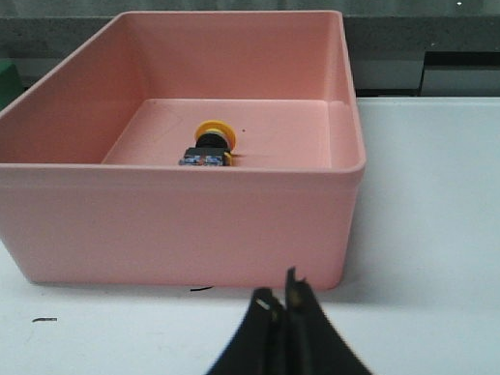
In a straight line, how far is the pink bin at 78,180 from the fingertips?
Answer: about 19.3 centimetres
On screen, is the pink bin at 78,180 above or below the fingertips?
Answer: above
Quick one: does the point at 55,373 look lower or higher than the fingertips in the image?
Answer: lower
